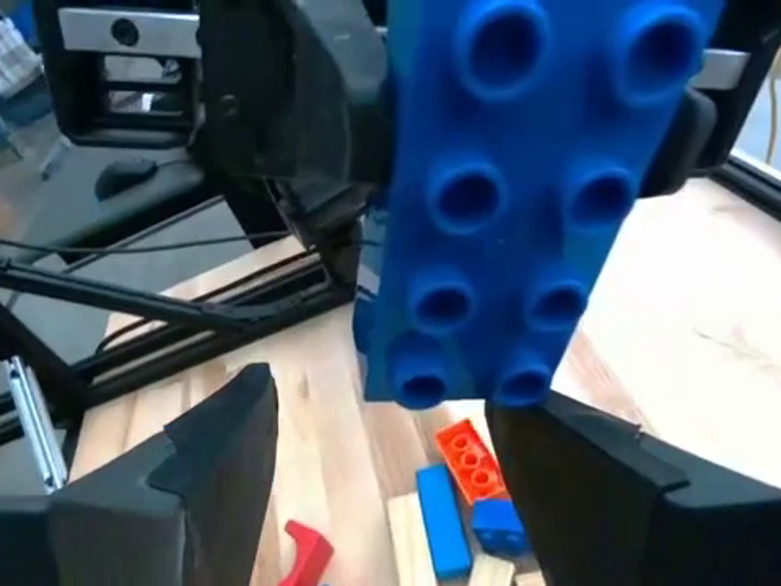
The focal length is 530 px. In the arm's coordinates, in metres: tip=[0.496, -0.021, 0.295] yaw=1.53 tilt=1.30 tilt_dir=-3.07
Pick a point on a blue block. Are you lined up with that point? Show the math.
Blue block: at (445, 529)
Where the gripper would land if lowered straight down: (391, 387)
Gap right in the image ~ -0.038 m (measured in the arm's xy plane; from this camera angle, the point appears right of the landing spot)
Gap up in the image ~ 0.117 m (measured in the arm's xy plane; from this camera angle, the point appears below the landing spot)
Image right, in the arm's axes = (cos(yaw), sin(yaw)) = (cos(1.53), sin(1.53)) = (0.041, 0.999)
Image up, in the arm's axes = (-sin(yaw), cos(yaw)) = (-0.999, 0.041)
Move = gap right * image right + gap up * image up = -0.038 * (0.041, 0.999) + 0.117 * (-0.999, 0.041) = (-0.118, -0.033) m
Goal = tip + move = (0.496, -0.021) + (-0.118, -0.033) = (0.378, -0.054) m
Distance to move = sqrt((-0.118)**2 + (-0.033)**2) = 0.123 m
Lined up (within 0.02 m)? 0.123 >= 0.02, so no
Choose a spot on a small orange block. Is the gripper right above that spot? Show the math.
Small orange block: at (472, 464)
Where the gripper would land if lowered straight down: (391, 387)
Gap right in the image ~ -0.010 m (measured in the arm's xy plane; from this camera angle, the point appears right of the landing spot)
Gap up in the image ~ 0.160 m (measured in the arm's xy plane; from this camera angle, the point appears below the landing spot)
Image right, in the arm's axes = (cos(yaw), sin(yaw)) = (cos(1.53), sin(1.53)) = (0.041, 0.999)
Image up, in the arm's axes = (-sin(yaw), cos(yaw)) = (-0.999, 0.041)
Move = gap right * image right + gap up * image up = -0.010 * (0.041, 0.999) + 0.160 * (-0.999, 0.041) = (-0.160, -0.003) m
Goal = tip + move = (0.496, -0.021) + (-0.160, -0.003) = (0.336, -0.024) m
Distance to move = sqrt((-0.160)**2 + (-0.003)**2) = 0.160 m
Lined up (within 0.02 m)? 0.160 >= 0.02, so no
